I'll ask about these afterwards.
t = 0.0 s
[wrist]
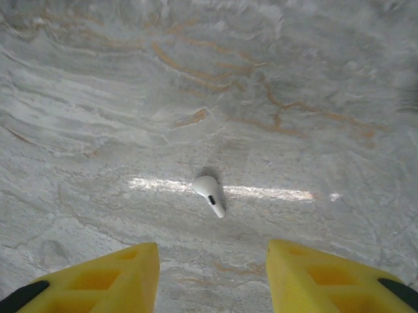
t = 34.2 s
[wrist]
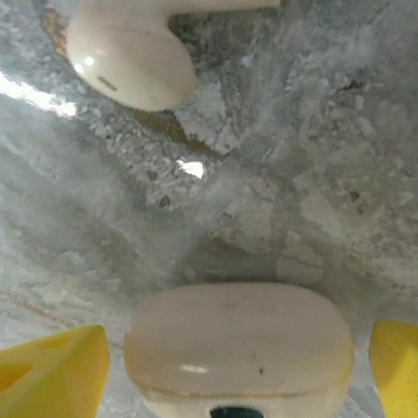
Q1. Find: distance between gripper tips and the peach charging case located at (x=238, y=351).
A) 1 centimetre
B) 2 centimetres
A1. B)

